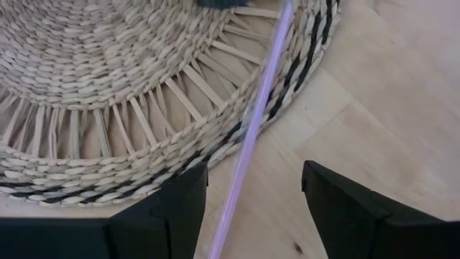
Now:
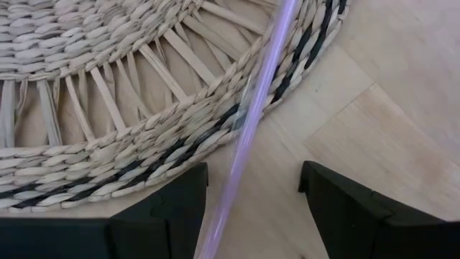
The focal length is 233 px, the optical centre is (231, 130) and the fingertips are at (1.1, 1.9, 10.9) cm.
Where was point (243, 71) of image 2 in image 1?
[244, 95]
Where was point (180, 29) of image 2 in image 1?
[195, 64]
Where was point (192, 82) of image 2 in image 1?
[205, 105]
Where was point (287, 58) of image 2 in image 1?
[279, 83]
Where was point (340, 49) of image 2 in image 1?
[325, 72]
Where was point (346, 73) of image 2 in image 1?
[330, 92]
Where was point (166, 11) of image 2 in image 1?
[184, 50]
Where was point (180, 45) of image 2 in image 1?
[196, 77]
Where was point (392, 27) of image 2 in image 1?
[370, 51]
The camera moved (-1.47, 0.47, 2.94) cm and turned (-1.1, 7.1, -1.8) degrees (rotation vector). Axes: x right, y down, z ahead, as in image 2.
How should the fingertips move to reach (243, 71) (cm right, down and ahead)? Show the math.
Match in image 1: (244, 95)
Lens distortion: small
With the camera's turn undone = (244, 95) rotated by (1.1, -7.1, 1.8) degrees = (216, 90)
Shift in x = 216 - 243 = -27 px
Pixels from centre = 216 - 231 = -15 px
Depth = (focal length * move right - pixels from centre * move ahead) / shift = (233 * (-1.47) - (-15) * 2.94) / (-27) = (-342.51 - (-44.1)) / (-27) = -298.41 / (-27) = 11.1 cm
Right of the camera = (x - centre x) * depth / focal length = (243 - 231) * 11.1 / 233 = 0.6 cm
Down from the camera = (y - centre y) * depth / focal length = (71 - 130) * 11.1 / 233 = -2.8 cm
Offset = (right, down, depth) - fingertips = (0.6, -2.8, 11.1) - (1.1, 1.9, 10.9) = (-0.5, -4.7, 0.2) cm
If I closed now, would that point be between the fingertips? no
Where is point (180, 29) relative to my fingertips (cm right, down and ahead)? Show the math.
Match in image 1: (195, 64)
Lens distortion: small
With the camera's turn undone = (195, 64) rotated by (1.1, -7.1, 1.8) degrees = (167, 56)
Shift in y = 56 - 29 = 27 px
Pixels from centre = 56 - 130 = -74 px
Depth = (focal length * move down - pixels from centre * move ahead) / shift = (233 * 0.47 - (-74) * 2.94) / 27 = (109.51 - (-217.56)) / 27 = 327.07 / 27 = 12.1 cm
Right of the camera = (x - centre x) * depth / focal length = (180 - 231) * 12.1 / 233 = -2.6 cm
Down from the camera = (y - centre y) * depth / focal length = (29 - 130) * 12.1 / 233 = -5.2 cm
Offset = (right, down, depth) - fingertips = (-2.6, -5.2, 12.1) - (1.1, 1.9, 10.9) = (-3.7, -7.1, 1.2) cm
If I closed now, would that point be between the fingertips? no
